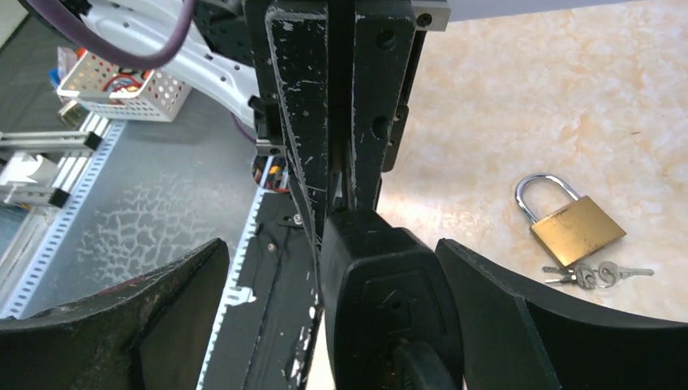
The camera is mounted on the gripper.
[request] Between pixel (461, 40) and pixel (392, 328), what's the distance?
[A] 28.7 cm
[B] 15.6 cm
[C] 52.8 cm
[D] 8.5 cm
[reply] C
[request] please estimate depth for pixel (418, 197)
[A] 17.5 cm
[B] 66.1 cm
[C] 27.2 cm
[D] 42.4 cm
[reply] D
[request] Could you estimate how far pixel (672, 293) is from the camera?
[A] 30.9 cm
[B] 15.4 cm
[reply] A
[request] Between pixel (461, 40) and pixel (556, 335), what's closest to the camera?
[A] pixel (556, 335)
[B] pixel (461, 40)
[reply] A
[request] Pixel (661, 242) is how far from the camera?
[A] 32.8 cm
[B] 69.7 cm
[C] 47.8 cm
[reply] A
